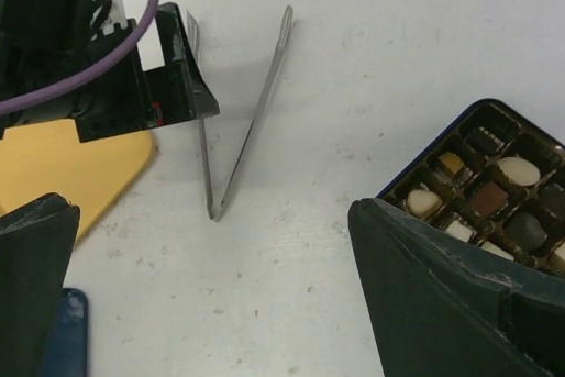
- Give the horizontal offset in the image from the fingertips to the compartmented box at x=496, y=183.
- Right: 10.3 inches
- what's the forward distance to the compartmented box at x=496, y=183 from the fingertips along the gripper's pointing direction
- 6.9 inches
